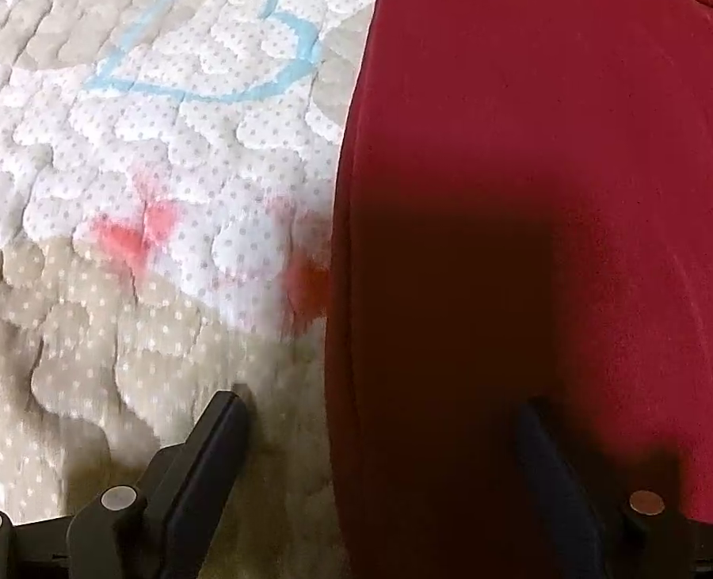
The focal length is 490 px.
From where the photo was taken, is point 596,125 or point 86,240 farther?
point 596,125

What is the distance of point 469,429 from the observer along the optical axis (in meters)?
0.116

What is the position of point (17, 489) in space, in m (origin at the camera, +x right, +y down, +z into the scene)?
(-0.088, 0.051, 0.096)

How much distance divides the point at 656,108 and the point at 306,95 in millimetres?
144

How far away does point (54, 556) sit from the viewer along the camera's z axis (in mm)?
63

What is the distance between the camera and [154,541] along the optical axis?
0.067 meters

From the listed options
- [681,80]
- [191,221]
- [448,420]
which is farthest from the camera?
[681,80]

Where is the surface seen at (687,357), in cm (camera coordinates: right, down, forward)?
(10.4, 2.2, 12.7)

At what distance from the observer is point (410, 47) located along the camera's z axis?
6.49 inches

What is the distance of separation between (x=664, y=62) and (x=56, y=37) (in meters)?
0.282

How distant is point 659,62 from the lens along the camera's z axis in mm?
179

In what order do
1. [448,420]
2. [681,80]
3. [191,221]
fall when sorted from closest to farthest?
1. [448,420]
2. [191,221]
3. [681,80]

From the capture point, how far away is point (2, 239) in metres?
0.124

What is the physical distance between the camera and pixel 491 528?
107 mm

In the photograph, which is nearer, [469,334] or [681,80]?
[469,334]

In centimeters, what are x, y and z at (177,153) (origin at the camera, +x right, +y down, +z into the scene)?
(-6.0, -4.5, 15.0)

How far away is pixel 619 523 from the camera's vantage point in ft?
0.221

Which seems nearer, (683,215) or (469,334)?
(469,334)

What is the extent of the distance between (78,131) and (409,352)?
0.457 feet

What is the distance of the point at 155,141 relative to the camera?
15.1 centimetres

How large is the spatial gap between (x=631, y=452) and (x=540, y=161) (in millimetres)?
96

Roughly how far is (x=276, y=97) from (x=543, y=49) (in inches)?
4.25

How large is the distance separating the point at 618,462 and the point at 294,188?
12.6 centimetres
